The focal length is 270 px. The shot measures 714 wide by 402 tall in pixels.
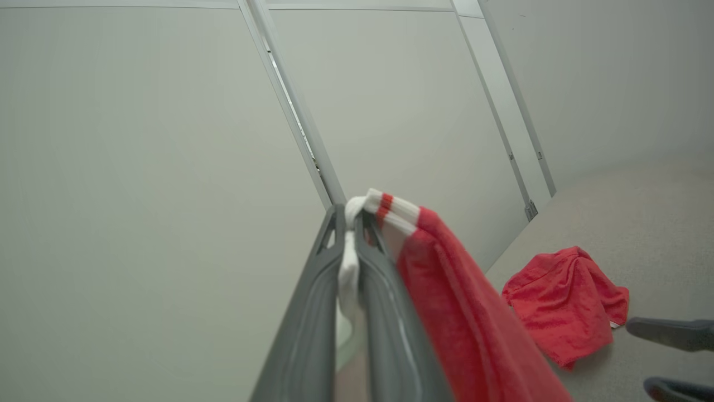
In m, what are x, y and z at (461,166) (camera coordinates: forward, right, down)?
(1.107, 0.424, -0.105)

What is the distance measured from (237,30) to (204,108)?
23.1 centimetres

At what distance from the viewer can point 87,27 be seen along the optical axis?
1.651ft

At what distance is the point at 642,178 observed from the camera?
77.9cm

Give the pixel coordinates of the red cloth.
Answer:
[474, 324]

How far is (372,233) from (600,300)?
0.47 m

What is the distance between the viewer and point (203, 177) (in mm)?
589

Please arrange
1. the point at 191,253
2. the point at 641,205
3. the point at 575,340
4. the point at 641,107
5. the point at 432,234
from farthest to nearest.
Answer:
the point at 641,107 > the point at 641,205 > the point at 191,253 > the point at 575,340 > the point at 432,234

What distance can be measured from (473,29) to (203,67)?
3.668 ft

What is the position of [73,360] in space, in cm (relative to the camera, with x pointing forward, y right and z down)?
(42.4, -47.7, 28.4)

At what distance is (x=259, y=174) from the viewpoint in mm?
661

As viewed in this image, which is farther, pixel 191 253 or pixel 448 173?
pixel 448 173

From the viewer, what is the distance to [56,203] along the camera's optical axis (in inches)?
17.56

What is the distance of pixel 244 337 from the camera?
586 millimetres

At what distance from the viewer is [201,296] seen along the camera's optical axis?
55.2cm

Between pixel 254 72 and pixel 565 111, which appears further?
pixel 565 111

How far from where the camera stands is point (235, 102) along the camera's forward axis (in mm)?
652

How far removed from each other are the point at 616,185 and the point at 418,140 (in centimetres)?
62.5
